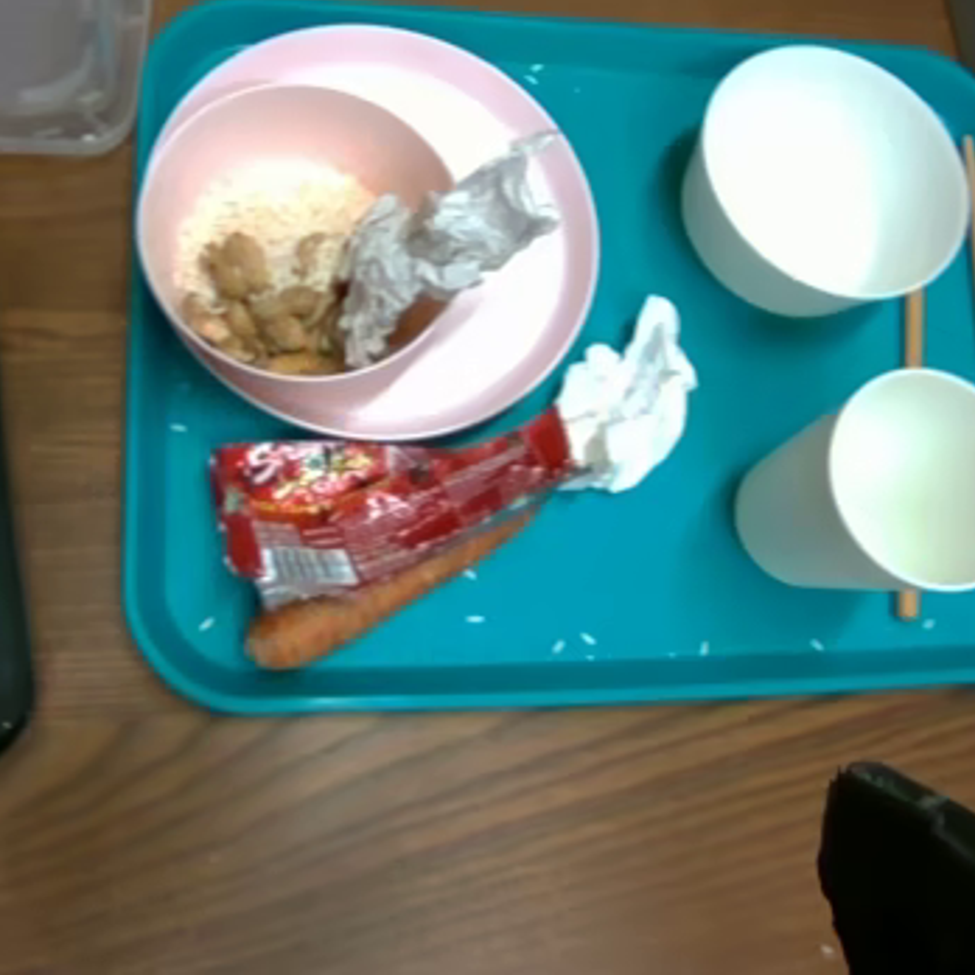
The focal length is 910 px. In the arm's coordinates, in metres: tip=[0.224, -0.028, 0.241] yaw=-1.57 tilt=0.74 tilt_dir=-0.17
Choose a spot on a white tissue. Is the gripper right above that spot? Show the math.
White tissue: at (623, 402)
Going straight down, the gripper lands at: (280, 743)
Error right in the picture: about 0.131 m
Error up in the picture: about 0.133 m
Picture right, in the arm's axes = (cos(yaw), sin(yaw)) = (cos(-1.57), sin(-1.57)) = (0.001, -1.000)
Picture up, in the arm's axes = (-sin(yaw), cos(yaw)) = (1.000, 0.001)
Move = error right * picture right + error up * picture up = 0.131 * (0.001, -1.000) + 0.133 * (1.000, 0.001) = (0.133, -0.131) m
Goal = tip + move = (0.224, -0.028) + (0.133, -0.131) = (0.357, -0.159) m
Distance to move = sqrt(0.133^2 + (-0.131)^2) = 0.187 m
Lined up (within 0.02 m)? 0.187 >= 0.02, so no
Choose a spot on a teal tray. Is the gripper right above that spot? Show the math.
Teal tray: at (623, 609)
Going straight down, the gripper lands at: (280, 743)
Error right in the picture: about 0.134 m
Error up in the picture: about 0.052 m
Picture right, in the arm's axes = (cos(yaw), sin(yaw)) = (cos(-1.57), sin(-1.57)) = (0.001, -1.000)
Picture up, in the arm's axes = (-sin(yaw), cos(yaw)) = (1.000, 0.001)
Move = error right * picture right + error up * picture up = 0.134 * (0.001, -1.000) + 0.052 * (1.000, 0.001) = (0.052, -0.134) m
Goal = tip + move = (0.224, -0.028) + (0.052, -0.134) = (0.276, -0.162) m
Distance to move = sqrt(0.052^2 + (-0.134)^2) = 0.144 m
Lined up (within 0.02 m)? 0.144 >= 0.02, so no
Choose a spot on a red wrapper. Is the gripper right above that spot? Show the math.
Red wrapper: at (343, 511)
Going straight down, the gripper lands at: (280, 743)
Error right in the picture: about 0.019 m
Error up in the picture: about 0.083 m
Picture right, in the arm's axes = (cos(yaw), sin(yaw)) = (cos(-1.57), sin(-1.57)) = (0.001, -1.000)
Picture up, in the arm's axes = (-sin(yaw), cos(yaw)) = (1.000, 0.001)
Move = error right * picture right + error up * picture up = 0.019 * (0.001, -1.000) + 0.083 * (1.000, 0.001) = (0.083, -0.019) m
Goal = tip + move = (0.224, -0.028) + (0.083, -0.019) = (0.307, -0.047) m
Distance to move = sqrt(0.083^2 + (-0.019)^2) = 0.085 m
Lined up (within 0.02 m)? 0.085 >= 0.02, so no
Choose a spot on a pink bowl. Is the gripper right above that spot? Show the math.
Pink bowl: at (273, 121)
Going straight down, the gripper lands at: (280, 743)
Error right in the picture: about -0.015 m
Error up in the picture: about 0.231 m
Picture right, in the arm's axes = (cos(yaw), sin(yaw)) = (cos(-1.57), sin(-1.57)) = (0.001, -1.000)
Picture up, in the arm's axes = (-sin(yaw), cos(yaw)) = (1.000, 0.001)
Move = error right * picture right + error up * picture up = -0.015 * (0.001, -1.000) + 0.231 * (1.000, 0.001) = (0.231, 0.015) m
Goal = tip + move = (0.224, -0.028) + (0.231, 0.015) = (0.455, -0.013) m
Distance to move = sqrt(0.231^2 + 0.015^2) = 0.231 m
Lined up (within 0.02 m)? 0.231 >= 0.02, so no
